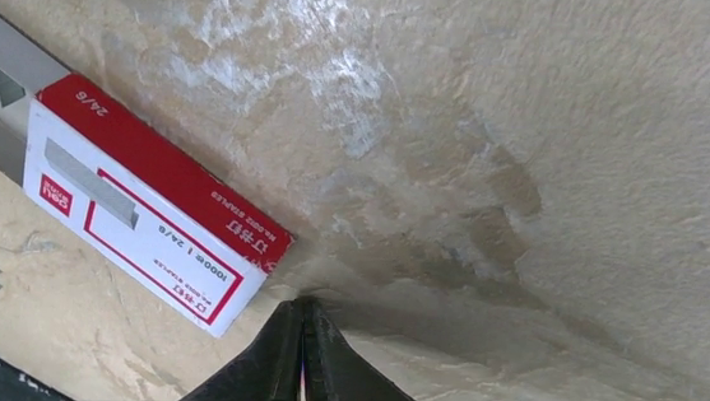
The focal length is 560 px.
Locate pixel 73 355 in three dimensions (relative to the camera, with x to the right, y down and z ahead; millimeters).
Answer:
(-126, 69, 231)

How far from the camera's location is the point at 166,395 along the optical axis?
0.707 feet

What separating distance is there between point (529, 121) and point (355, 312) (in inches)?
2.66

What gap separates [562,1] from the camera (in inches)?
3.39

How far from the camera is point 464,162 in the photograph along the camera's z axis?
0.348 ft

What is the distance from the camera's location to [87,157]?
4.90 inches

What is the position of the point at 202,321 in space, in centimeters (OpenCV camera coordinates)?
(-4.1, 3.3, 14.4)

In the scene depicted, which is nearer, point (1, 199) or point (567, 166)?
point (567, 166)

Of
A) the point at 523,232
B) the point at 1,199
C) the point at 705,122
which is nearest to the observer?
the point at 705,122

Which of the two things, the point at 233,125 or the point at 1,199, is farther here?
the point at 1,199

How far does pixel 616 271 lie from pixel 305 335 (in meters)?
0.062

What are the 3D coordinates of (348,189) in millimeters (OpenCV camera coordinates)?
(-2, -2, 120)

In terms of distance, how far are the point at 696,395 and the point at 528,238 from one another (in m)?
0.049

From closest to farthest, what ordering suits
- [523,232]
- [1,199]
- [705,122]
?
1. [705,122]
2. [523,232]
3. [1,199]

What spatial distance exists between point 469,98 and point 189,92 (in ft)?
0.200

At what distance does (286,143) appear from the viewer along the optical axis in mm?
120

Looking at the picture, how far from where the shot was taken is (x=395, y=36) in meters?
0.098

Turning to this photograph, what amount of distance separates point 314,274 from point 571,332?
0.060 m

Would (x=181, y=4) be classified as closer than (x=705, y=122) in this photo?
No

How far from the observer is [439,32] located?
0.312 feet

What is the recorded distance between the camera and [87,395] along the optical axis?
252mm

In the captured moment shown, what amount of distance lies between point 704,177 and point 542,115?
2.6 cm

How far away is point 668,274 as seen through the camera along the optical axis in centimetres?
10.3
